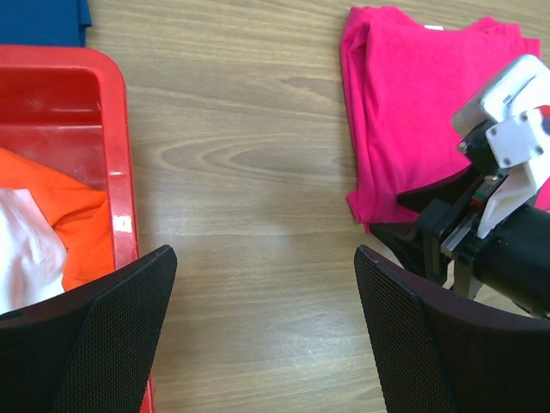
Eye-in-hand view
If you guide a person sharing the camera's view toward the red crate near x=64, y=114 by clock directions, with 12 straight ahead, is it closer to 3 o'clock or 9 o'clock?
=> 9 o'clock
Should a planner that only sees the right half of the picture be able to grasp the red crate near x=64, y=114?
=> no
